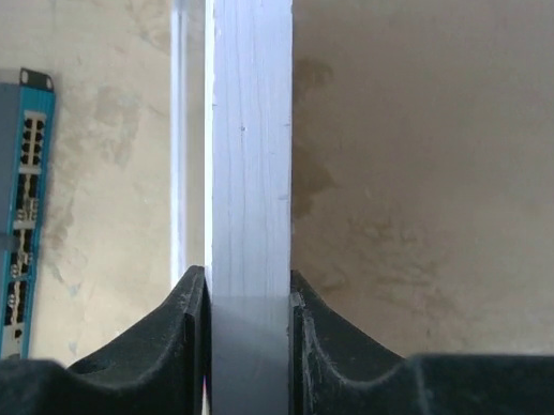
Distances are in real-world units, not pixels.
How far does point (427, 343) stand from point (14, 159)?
47.4 centimetres

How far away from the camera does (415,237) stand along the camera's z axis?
1.112 feet

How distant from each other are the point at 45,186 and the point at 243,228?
525 mm

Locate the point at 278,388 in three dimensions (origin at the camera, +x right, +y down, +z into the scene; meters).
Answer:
(0.000, 0.044, 0.112)

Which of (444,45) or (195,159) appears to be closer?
(444,45)

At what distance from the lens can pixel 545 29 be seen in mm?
300

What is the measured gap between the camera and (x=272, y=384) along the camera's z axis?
0.366 ft

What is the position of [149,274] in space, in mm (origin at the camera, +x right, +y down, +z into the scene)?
(-132, 69, 470)

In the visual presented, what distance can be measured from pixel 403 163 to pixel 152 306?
0.937 feet

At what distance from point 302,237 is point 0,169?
385 millimetres

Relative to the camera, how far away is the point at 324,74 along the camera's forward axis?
0.374 meters

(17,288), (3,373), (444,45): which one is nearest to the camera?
(3,373)

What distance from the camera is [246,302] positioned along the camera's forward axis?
4.39 inches

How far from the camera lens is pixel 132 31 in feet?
1.580

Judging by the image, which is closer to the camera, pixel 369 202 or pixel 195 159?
pixel 369 202

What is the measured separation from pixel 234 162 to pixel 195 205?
32.9 cm

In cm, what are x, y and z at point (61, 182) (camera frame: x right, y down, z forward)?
(-25.8, -3.0, 54.3)

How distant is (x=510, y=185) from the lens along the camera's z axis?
0.309 meters

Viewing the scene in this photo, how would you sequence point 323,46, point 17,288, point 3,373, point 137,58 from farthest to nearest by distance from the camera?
point 17,288 > point 137,58 > point 323,46 > point 3,373

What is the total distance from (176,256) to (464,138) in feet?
0.907

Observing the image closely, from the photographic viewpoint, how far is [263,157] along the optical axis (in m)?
0.113

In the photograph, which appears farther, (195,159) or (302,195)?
(195,159)

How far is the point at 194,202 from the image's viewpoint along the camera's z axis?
0.436m
